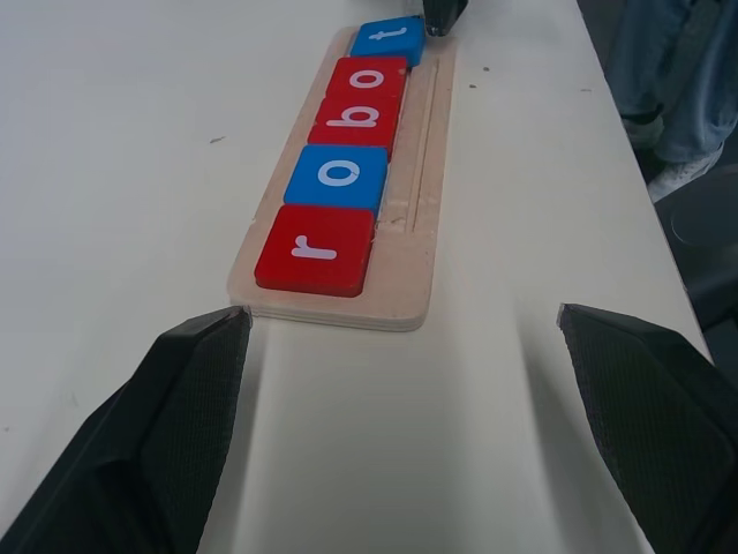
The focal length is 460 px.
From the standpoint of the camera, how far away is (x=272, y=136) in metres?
0.195

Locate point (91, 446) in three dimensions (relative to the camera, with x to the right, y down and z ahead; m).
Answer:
(-0.037, 0.022, 0.060)

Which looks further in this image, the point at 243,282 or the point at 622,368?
the point at 243,282

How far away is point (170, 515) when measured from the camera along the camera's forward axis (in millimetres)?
65

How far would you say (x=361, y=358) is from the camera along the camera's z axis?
5.13 inches

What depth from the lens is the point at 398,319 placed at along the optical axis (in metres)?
0.129

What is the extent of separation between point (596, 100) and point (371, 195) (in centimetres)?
12.5

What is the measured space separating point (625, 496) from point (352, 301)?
7.9 centimetres

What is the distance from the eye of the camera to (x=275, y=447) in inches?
4.58

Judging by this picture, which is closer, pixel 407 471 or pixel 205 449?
pixel 205 449

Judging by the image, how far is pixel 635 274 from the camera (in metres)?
0.144

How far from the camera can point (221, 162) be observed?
7.30 inches

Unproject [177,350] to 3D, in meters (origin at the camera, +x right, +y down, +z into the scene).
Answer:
(-0.031, 0.012, 0.074)

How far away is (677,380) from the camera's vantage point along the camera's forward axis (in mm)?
67

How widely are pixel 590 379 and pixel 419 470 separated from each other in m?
0.047

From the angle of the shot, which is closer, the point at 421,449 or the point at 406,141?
the point at 421,449

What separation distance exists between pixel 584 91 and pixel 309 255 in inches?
6.16

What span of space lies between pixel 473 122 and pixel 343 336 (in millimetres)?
117

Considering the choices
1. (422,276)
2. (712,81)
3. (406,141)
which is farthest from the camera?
(712,81)

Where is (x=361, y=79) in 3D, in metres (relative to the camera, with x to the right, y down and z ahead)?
(-0.003, -0.086, 0.198)

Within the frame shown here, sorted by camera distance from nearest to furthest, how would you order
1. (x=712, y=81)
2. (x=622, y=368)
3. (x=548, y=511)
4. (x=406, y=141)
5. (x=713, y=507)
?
(x=713, y=507) < (x=622, y=368) < (x=548, y=511) < (x=406, y=141) < (x=712, y=81)

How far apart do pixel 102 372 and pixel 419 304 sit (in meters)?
0.093

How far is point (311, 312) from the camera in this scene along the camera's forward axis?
132 millimetres
